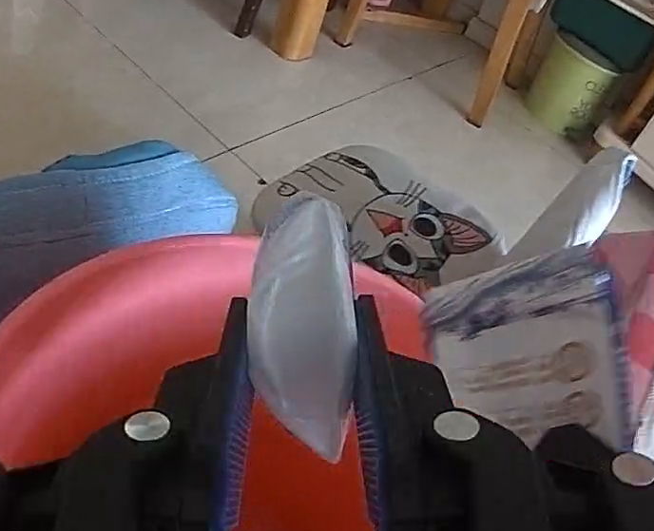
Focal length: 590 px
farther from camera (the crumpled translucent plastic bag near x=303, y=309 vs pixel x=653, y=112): Pixel x=653, y=112.
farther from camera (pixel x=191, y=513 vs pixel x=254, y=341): Pixel x=254, y=341.
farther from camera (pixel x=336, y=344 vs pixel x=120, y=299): Pixel x=120, y=299.
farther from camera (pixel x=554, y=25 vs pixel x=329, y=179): Pixel x=554, y=25.
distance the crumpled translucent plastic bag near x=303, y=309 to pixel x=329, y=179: 0.571 meters.
